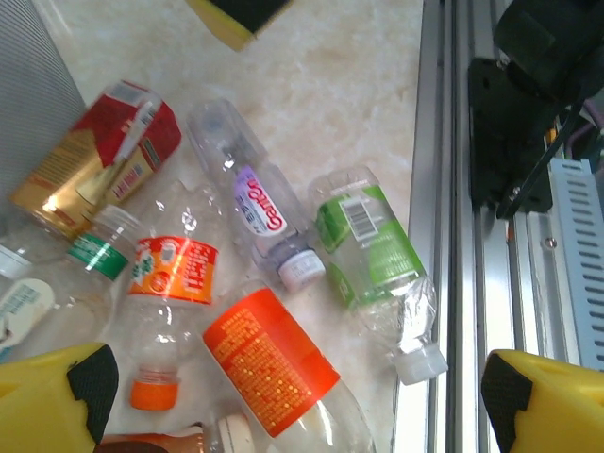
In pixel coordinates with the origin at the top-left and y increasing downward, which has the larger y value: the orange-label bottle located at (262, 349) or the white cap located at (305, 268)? The orange-label bottle
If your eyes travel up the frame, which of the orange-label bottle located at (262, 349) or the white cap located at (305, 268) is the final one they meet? The white cap
